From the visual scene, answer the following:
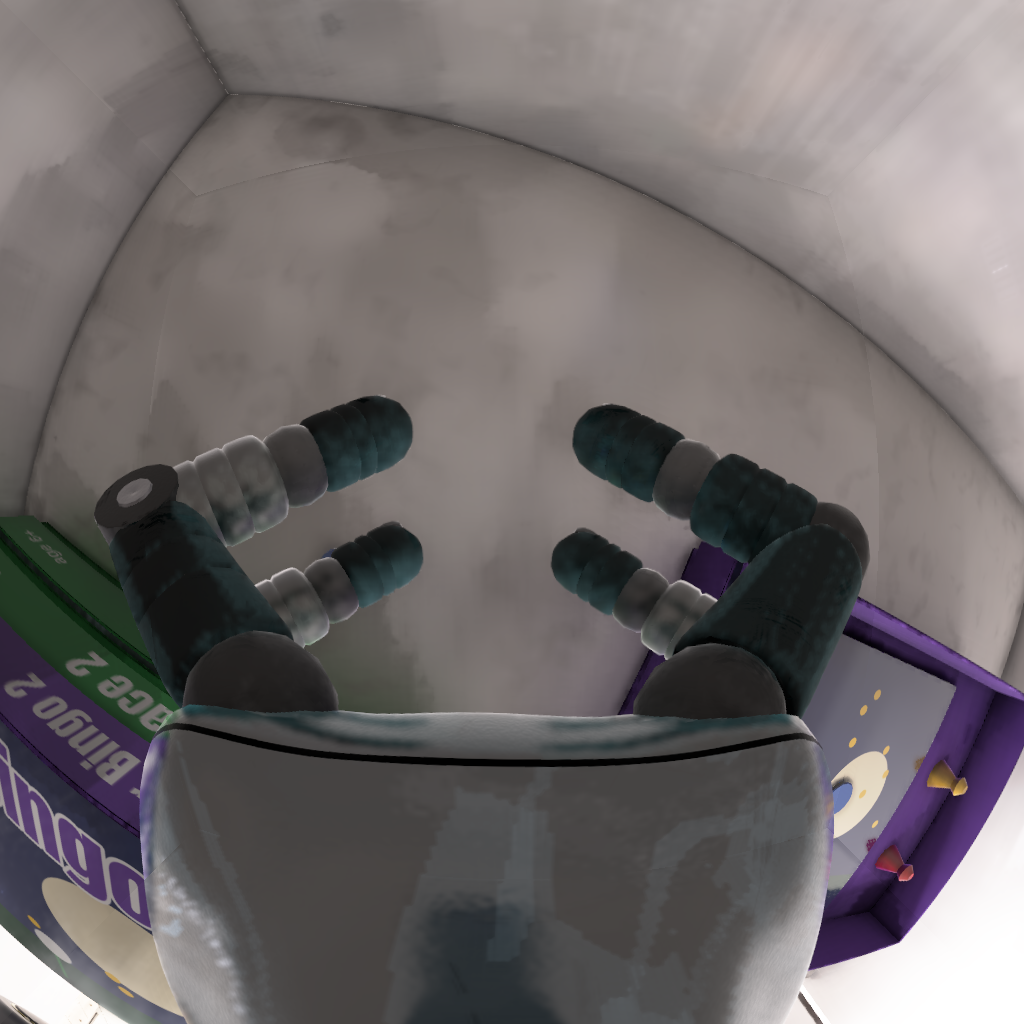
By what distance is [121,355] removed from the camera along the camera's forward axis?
19.6cm

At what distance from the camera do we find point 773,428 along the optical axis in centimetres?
22.5

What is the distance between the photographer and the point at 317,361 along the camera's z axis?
0.677 feet

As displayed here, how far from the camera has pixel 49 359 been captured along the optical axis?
0.177 meters

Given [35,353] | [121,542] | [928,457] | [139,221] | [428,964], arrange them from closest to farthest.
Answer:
[428,964], [121,542], [35,353], [139,221], [928,457]

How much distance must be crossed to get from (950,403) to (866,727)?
0.240 metres

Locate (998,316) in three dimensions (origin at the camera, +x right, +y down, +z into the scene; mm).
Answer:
(261, -105, 135)

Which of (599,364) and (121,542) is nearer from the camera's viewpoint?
(121,542)

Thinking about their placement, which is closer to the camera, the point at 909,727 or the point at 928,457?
the point at 909,727

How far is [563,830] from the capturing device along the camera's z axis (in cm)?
2.8

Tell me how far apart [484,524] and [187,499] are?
156 mm

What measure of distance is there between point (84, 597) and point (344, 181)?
0.259 metres

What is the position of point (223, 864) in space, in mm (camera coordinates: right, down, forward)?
(-22, 27, 24)

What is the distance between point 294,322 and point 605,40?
199 millimetres

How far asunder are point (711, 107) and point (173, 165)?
32.4 cm

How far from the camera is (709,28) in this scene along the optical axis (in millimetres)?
97

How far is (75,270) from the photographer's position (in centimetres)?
16.7

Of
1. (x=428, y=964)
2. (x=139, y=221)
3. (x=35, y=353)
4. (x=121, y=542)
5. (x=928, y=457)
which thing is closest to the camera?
(x=428, y=964)

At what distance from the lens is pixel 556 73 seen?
0.150m

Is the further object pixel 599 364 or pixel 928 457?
pixel 928 457

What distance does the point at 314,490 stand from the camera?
0.267 feet

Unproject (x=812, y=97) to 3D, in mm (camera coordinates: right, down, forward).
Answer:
(119, -164, 105)

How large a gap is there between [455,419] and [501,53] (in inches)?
7.38
